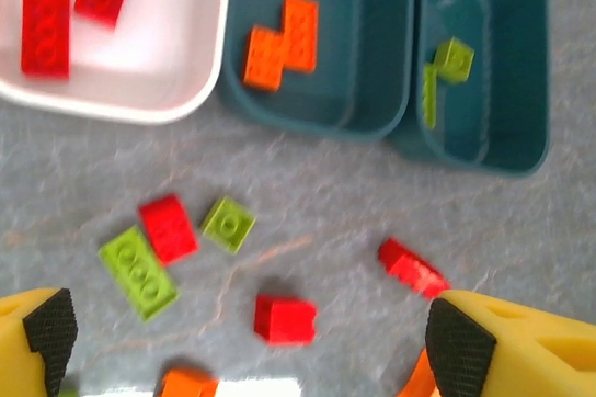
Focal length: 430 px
Question: From the camera's perspective, is 'to the right of the green square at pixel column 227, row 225' a wrong description of where the lime brick at pixel column 133, row 263 is?
Answer: Yes

Question: After the orange brick at pixel column 300, row 14 and the lime brick at pixel column 133, row 263 trade places, the orange brick at pixel column 300, row 14 ends up on which side of where it started in the image, right or left?
Answer: Left

Question: If you pull the white tub at pixel column 149, row 71 toward the centre of the photo, on which side of it are you, left or right?
Answer: Right

